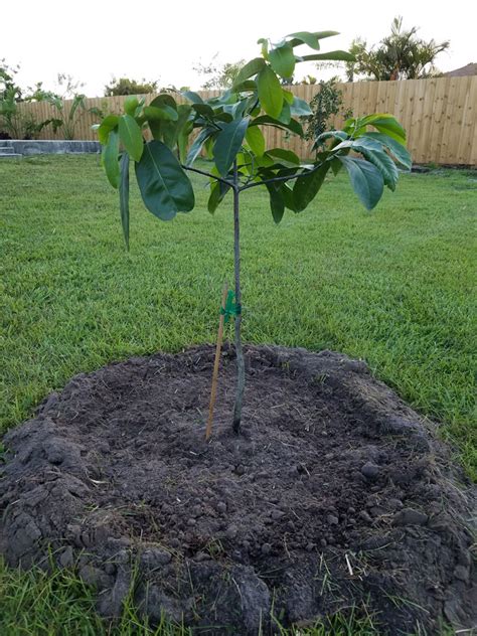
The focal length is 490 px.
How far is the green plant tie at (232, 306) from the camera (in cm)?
181.4
